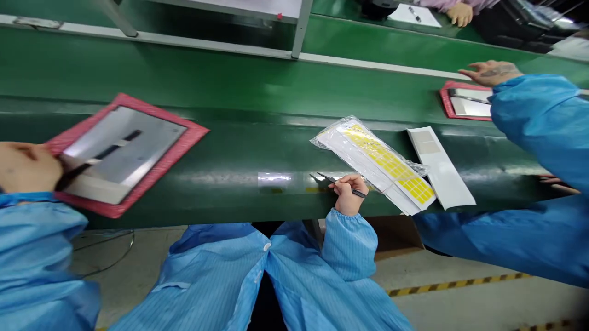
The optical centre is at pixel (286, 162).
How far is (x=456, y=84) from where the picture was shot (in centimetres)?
50.1

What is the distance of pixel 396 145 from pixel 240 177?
1.505 feet

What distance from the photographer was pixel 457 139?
17.75 inches

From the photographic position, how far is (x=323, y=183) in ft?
1.148

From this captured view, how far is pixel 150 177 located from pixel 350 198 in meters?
0.412

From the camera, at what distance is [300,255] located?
360 mm

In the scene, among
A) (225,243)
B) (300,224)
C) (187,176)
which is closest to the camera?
(187,176)

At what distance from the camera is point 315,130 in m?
0.387

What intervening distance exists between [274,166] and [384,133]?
0.356 metres

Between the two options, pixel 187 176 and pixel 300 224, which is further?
pixel 300 224

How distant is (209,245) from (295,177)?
12.02 inches

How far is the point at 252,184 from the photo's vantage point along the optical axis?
33.0 cm

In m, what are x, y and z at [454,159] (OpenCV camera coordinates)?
(0.517, -0.011, 0.440)

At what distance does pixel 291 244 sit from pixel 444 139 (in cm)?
63.3

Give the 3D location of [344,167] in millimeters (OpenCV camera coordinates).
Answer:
(148, 16, 375)

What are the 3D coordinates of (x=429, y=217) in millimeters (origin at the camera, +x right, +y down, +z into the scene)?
(551, 284, 554)

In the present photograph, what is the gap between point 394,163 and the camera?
0.383 metres

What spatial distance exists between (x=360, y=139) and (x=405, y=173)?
6.77 inches

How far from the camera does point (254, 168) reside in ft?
1.100

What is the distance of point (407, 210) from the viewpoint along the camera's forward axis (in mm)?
360

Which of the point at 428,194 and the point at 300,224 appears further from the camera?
the point at 300,224

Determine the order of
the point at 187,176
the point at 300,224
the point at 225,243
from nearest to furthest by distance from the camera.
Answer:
the point at 187,176 → the point at 225,243 → the point at 300,224

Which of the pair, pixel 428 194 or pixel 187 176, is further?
pixel 428 194
